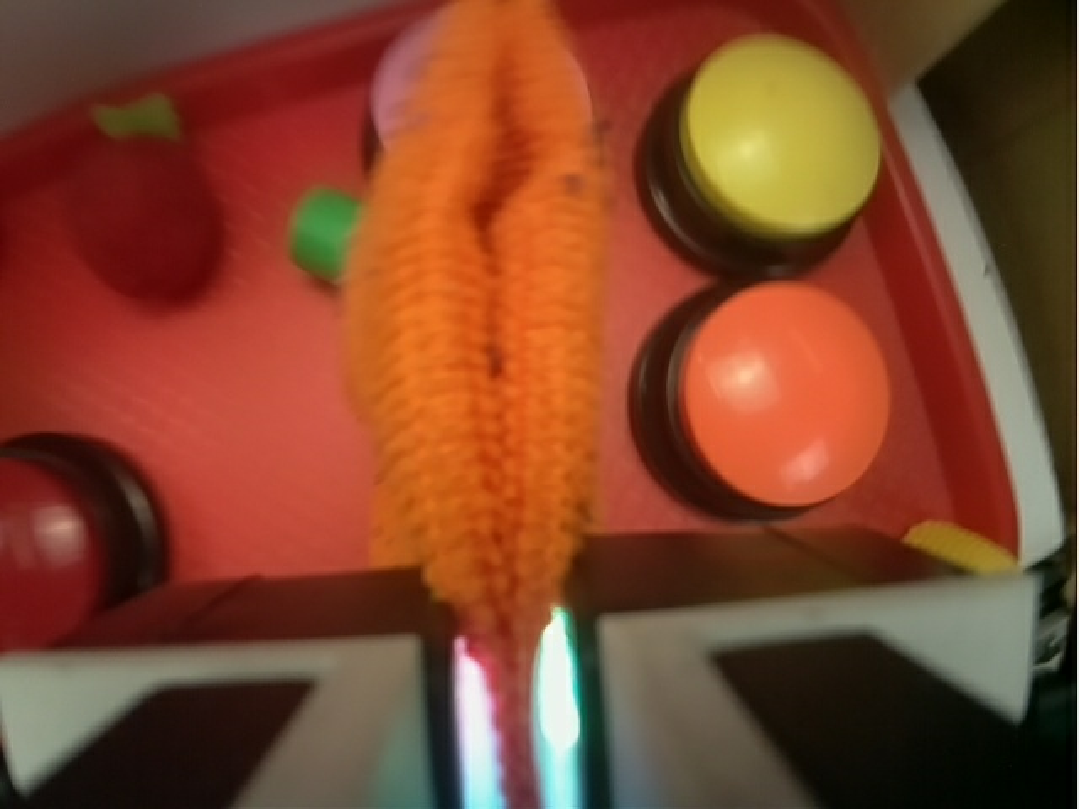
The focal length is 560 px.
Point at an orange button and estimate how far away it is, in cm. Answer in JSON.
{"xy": [784, 375], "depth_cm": 17.3}
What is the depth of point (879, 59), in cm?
19.7
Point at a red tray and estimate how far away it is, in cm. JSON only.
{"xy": [220, 391], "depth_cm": 19.4}
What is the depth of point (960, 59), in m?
0.216
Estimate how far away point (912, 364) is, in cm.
21.3
